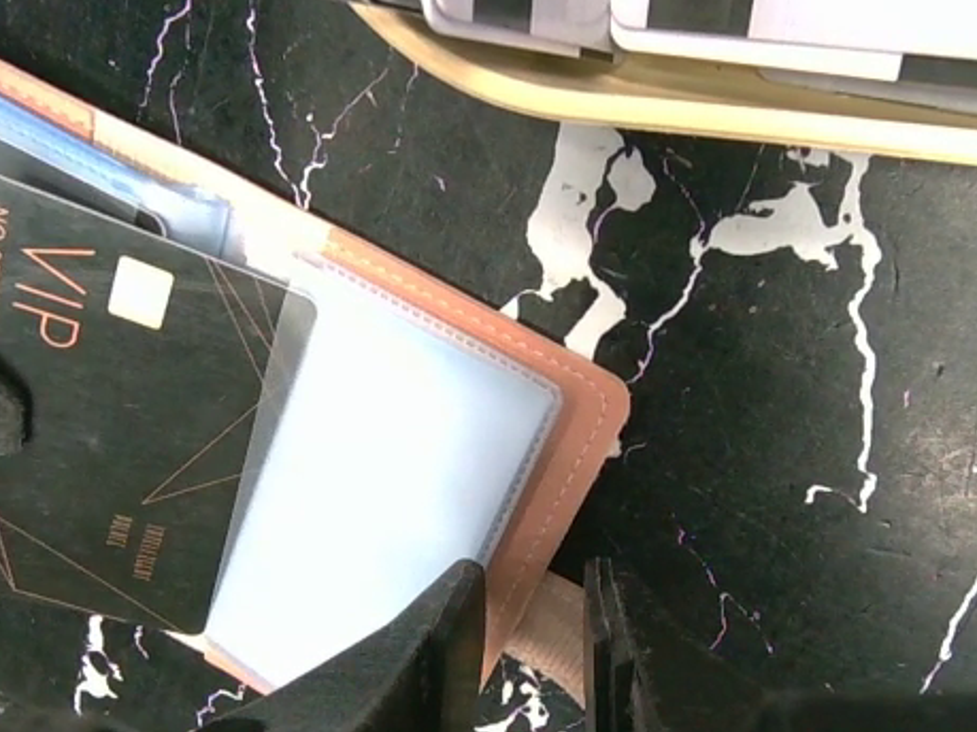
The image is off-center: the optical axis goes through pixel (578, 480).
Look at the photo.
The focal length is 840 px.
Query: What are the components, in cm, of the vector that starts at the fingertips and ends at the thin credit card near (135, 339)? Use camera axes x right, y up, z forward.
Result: (-6.9, 4.1, -0.5)
